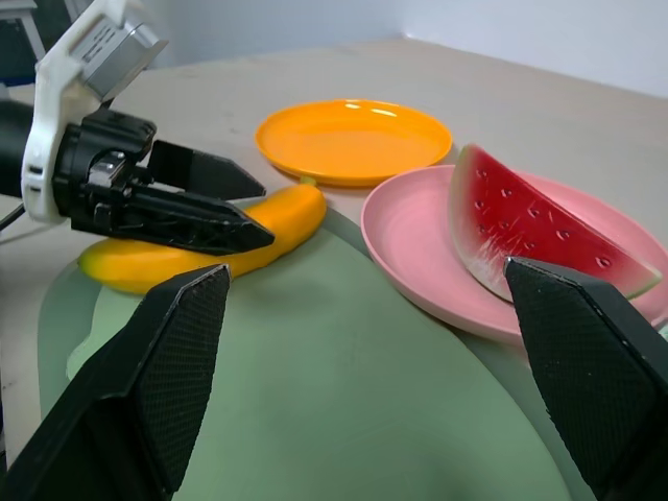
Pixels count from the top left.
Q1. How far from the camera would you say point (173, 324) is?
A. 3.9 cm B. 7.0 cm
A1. B. 7.0 cm

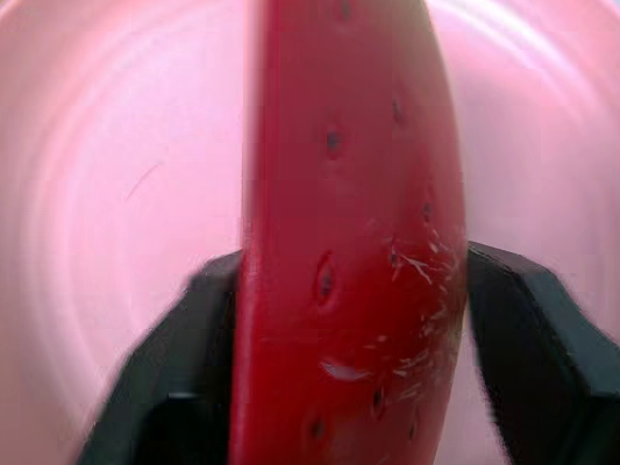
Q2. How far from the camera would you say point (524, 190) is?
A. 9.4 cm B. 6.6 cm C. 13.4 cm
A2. C. 13.4 cm

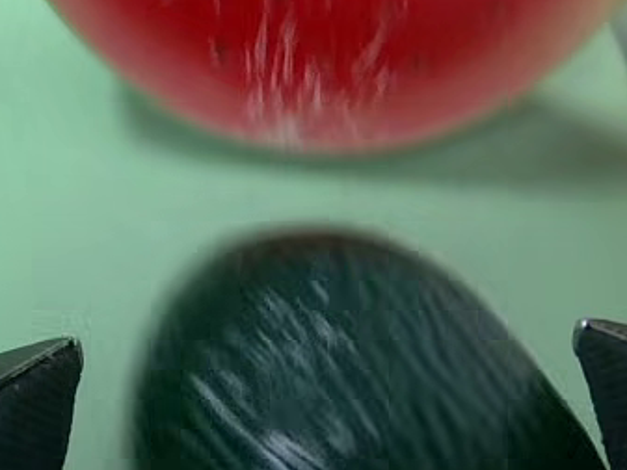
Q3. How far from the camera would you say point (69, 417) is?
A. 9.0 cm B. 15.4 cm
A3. A. 9.0 cm

